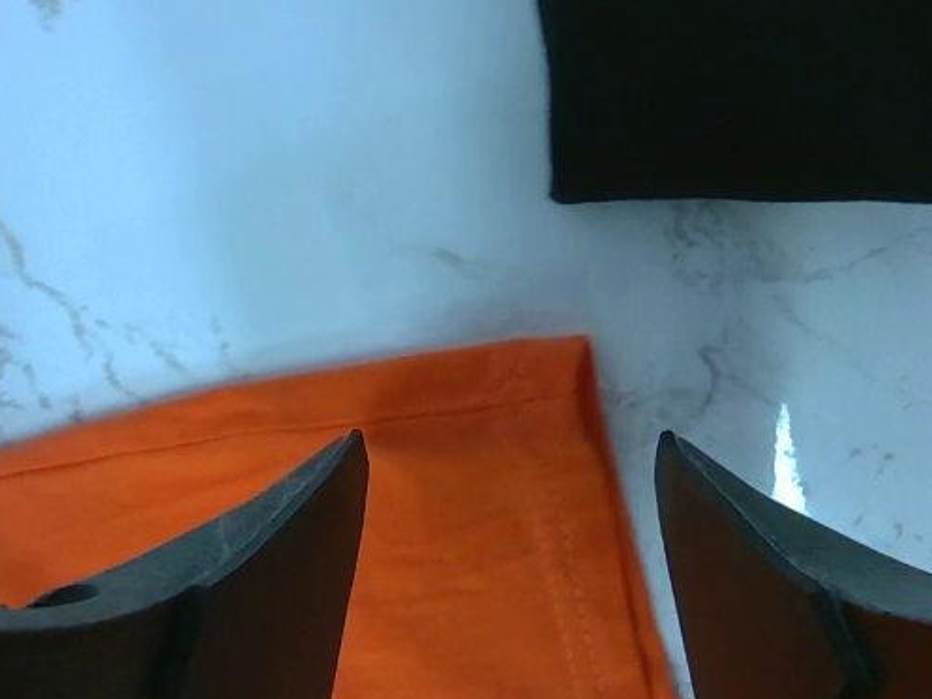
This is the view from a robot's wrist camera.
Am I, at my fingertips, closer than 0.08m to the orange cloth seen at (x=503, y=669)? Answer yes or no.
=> yes
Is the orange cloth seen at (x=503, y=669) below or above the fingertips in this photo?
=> below
